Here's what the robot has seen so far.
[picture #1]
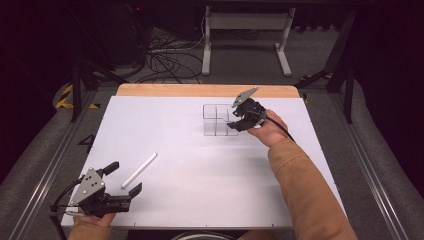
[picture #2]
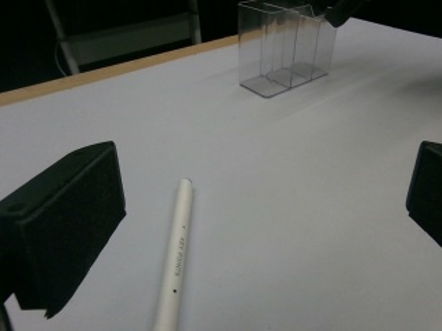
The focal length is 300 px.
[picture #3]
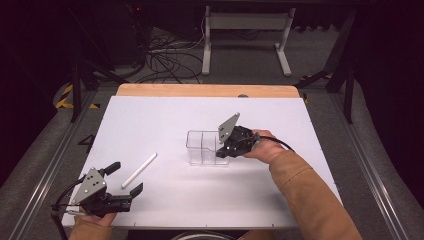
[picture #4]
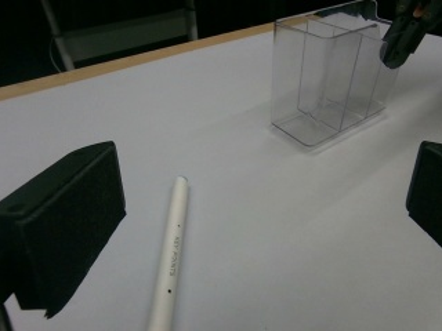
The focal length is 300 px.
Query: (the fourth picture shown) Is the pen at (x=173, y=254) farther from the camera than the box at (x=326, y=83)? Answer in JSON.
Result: {"estimate": false}
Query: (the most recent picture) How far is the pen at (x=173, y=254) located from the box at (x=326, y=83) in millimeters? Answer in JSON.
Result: {"estimate_mm": 177}
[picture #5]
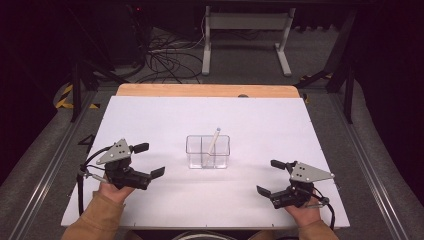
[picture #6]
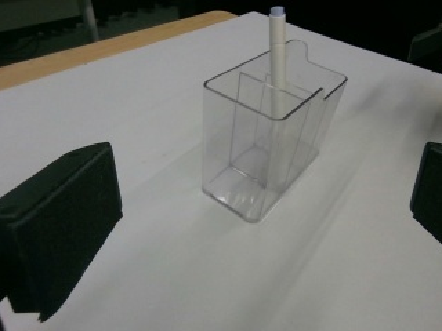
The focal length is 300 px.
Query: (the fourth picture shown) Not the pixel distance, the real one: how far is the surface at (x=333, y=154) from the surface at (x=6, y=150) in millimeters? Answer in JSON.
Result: {"estimate_mm": 330}
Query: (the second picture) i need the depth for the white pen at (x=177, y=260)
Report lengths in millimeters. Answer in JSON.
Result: {"estimate_mm": 200}
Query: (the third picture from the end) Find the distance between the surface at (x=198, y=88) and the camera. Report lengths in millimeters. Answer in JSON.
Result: {"estimate_mm": 409}
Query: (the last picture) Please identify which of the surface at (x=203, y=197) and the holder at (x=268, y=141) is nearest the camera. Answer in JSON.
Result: {"estimate": "holder at (x=268, y=141)"}
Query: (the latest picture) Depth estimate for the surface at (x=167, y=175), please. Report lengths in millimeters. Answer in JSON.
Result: {"estimate_mm": 282}
